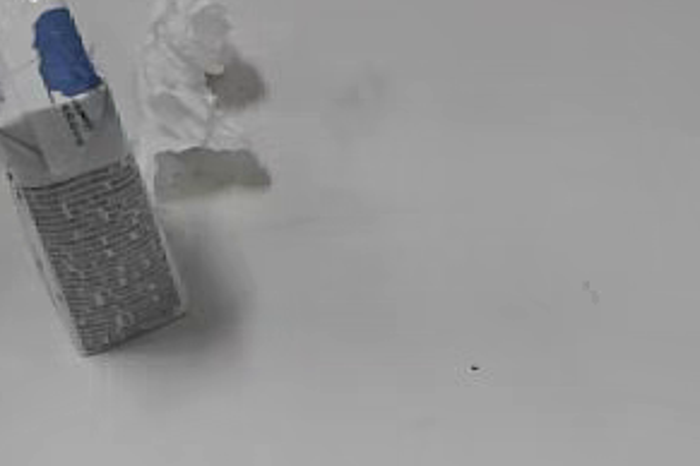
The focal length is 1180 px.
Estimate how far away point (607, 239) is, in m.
0.431
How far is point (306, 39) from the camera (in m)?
0.508
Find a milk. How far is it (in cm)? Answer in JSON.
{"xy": [78, 166], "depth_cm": 34.7}
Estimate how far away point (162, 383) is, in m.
0.397
